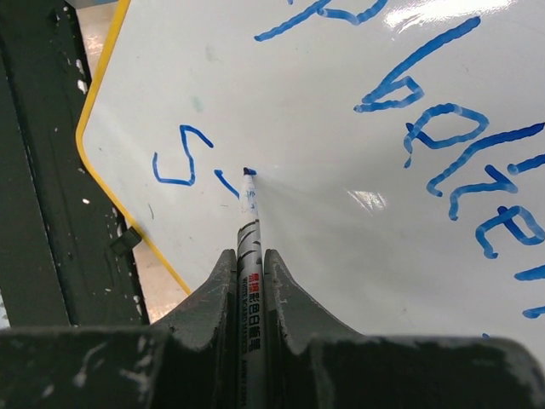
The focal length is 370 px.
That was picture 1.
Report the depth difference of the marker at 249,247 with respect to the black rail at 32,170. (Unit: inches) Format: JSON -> {"value_in": -6.5}
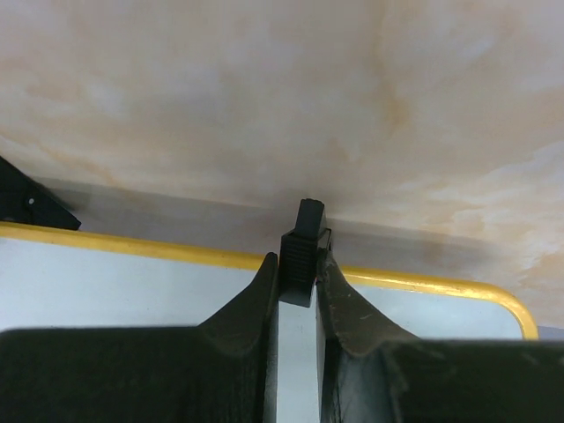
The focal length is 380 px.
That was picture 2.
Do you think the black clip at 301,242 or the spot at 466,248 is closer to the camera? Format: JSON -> {"value": "black clip at 301,242"}
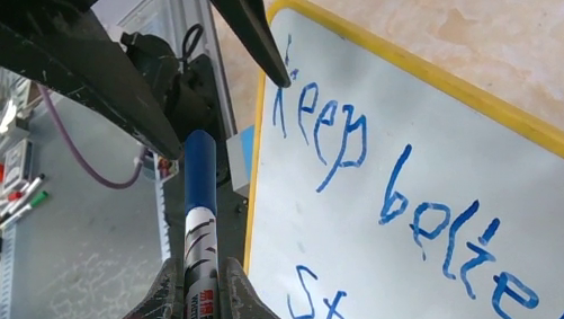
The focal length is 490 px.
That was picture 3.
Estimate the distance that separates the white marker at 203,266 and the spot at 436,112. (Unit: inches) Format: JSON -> {"value_in": 4.7}
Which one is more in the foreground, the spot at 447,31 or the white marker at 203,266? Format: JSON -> {"value": "white marker at 203,266"}
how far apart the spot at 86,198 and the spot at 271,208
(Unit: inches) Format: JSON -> {"value_in": 17.8}
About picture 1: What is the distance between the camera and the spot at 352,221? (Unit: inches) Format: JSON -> {"value_in": 6.8}
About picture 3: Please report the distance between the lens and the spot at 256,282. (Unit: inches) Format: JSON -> {"value_in": 15.4}
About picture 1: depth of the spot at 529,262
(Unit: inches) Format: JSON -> {"value_in": 5.4}
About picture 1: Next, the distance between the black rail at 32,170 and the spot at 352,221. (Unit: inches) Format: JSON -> {"value_in": 10.9}
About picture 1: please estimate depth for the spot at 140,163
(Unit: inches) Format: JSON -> {"value_in": 9.5}
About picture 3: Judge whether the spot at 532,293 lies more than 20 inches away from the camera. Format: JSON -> {"value": false}
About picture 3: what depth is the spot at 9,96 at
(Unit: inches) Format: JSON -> {"value_in": 37.9}
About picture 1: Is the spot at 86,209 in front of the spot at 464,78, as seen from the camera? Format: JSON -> {"value": false}
